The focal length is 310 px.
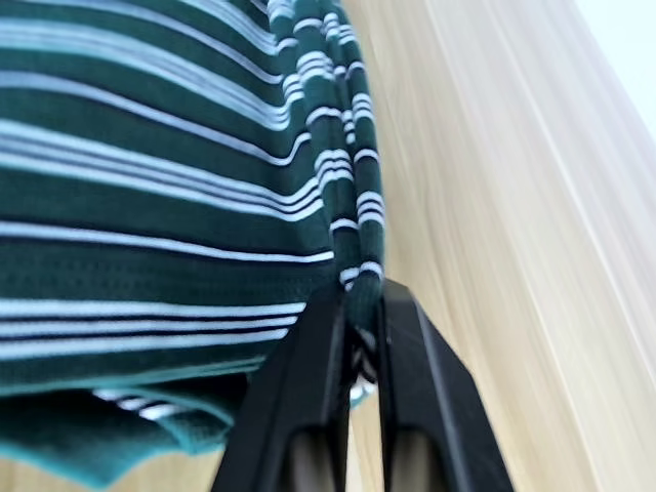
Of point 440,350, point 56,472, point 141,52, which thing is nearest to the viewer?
point 440,350

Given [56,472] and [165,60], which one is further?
[165,60]

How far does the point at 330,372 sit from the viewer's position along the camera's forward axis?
6.1 cm

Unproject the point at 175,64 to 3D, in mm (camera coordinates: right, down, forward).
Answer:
(-63, -79, 123)

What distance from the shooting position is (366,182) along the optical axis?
10.4 cm

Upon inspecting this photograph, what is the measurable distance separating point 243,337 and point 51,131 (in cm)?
8.8

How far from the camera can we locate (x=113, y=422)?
0.10 metres

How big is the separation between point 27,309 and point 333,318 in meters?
0.08

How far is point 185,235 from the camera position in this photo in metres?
0.10

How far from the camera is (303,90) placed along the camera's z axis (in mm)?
136

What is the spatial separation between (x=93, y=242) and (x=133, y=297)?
21 millimetres

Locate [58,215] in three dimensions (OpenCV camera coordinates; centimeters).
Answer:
(-8.1, -1.4, 9.1)

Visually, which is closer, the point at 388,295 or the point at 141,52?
the point at 388,295

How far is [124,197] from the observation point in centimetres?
10.1

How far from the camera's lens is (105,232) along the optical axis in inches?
3.75

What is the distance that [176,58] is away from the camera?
0.404 feet

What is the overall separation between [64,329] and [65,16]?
109 mm

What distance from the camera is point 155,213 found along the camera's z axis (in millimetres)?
103

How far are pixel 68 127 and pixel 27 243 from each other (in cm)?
4.0

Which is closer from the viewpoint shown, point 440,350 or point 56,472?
point 440,350

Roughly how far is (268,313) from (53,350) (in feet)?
0.19

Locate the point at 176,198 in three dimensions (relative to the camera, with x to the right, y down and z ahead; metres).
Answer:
(-0.054, -0.023, 0.107)

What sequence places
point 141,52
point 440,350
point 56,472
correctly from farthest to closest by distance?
point 141,52
point 56,472
point 440,350
